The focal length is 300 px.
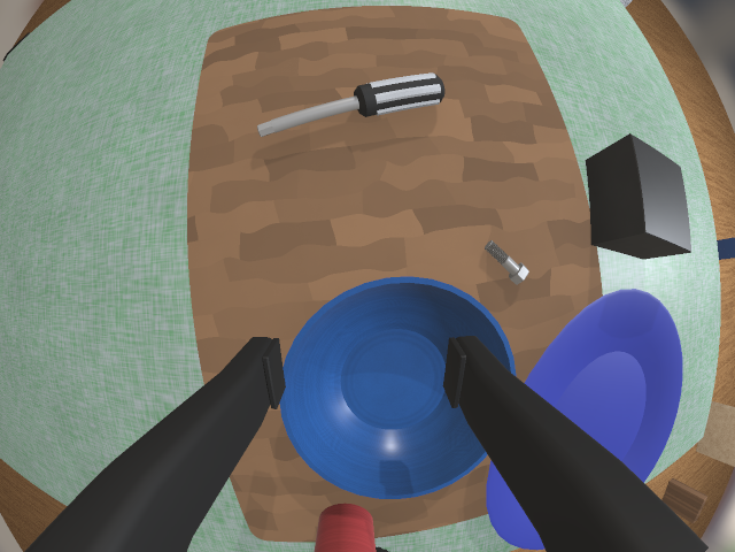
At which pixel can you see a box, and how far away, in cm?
[637, 201], 14.0 cm

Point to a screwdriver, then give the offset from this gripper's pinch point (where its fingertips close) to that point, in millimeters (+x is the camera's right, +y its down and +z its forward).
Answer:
(369, 101), offset (2, -144, 59)

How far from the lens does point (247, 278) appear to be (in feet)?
0.590

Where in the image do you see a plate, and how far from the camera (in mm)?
(604, 391), 182 mm

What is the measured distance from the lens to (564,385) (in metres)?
0.179

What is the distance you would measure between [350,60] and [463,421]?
268 mm

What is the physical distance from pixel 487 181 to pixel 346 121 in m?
0.106

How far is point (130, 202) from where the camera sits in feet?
0.588

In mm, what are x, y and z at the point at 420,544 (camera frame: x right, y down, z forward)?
(43, 218, 173)

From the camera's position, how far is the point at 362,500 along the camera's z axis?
174 millimetres

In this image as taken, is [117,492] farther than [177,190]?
No

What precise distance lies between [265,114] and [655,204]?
0.285 metres

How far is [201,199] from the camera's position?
18.1 cm

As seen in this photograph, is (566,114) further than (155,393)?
Yes

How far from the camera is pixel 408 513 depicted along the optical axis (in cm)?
17.4

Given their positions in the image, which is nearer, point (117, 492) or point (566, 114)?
point (117, 492)

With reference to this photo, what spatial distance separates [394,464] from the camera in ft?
0.514

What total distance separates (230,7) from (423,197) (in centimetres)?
27.9

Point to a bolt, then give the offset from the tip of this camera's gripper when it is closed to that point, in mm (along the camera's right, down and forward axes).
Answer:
[508, 263], offset (91, -41, 68)

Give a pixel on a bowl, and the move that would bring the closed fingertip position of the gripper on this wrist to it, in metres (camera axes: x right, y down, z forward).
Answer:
(385, 388), offset (0.012, 0.035, 0.066)

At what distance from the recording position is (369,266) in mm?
184

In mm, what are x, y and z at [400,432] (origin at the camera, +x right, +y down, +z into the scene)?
(21, 99, 172)
